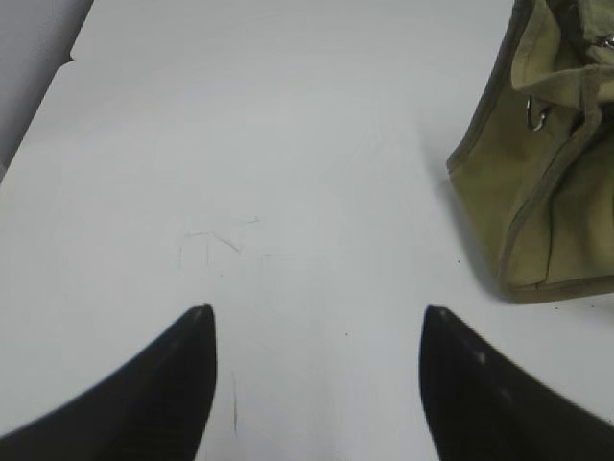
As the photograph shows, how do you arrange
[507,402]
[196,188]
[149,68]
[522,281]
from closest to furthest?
[507,402] → [522,281] → [196,188] → [149,68]

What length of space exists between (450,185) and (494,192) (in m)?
0.07

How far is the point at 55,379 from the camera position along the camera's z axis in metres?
0.31

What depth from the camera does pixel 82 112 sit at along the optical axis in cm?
51.0

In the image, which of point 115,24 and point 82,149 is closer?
point 82,149

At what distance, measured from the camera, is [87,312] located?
341mm

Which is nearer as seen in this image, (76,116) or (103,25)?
(76,116)

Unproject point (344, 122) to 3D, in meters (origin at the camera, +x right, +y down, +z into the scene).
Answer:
(0.036, -0.096, 0.482)

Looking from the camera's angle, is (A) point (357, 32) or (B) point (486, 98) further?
(A) point (357, 32)

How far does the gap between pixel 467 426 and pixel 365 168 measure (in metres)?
0.36

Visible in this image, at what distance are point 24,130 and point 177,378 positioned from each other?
541 millimetres

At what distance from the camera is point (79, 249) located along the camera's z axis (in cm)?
38.2

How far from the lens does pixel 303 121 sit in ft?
1.59

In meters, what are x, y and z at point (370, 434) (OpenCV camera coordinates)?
(0.036, 0.128, 0.278)

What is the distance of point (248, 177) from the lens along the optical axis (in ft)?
1.42

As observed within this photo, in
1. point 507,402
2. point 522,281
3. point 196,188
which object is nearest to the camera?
point 507,402

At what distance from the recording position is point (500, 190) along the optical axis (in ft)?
1.14

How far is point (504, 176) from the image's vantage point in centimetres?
34.4

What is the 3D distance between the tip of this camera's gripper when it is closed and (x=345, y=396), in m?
0.19

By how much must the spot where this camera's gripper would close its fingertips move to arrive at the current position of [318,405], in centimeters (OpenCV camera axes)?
(0.3, 8.4, 17.1)

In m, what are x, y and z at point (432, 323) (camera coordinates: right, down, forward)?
(0.028, 0.024, 0.108)

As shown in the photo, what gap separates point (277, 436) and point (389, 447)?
0.07 metres

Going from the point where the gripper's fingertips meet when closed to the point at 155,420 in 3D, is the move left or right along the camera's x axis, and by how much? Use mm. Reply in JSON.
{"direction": "left", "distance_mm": 28}

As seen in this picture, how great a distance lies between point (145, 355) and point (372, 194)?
1.100ft

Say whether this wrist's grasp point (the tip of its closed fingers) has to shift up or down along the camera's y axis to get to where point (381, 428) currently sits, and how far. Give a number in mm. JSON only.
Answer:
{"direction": "down", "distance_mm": 93}

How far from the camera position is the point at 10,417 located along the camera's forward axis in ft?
0.96

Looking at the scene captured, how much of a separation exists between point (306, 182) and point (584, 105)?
238 mm
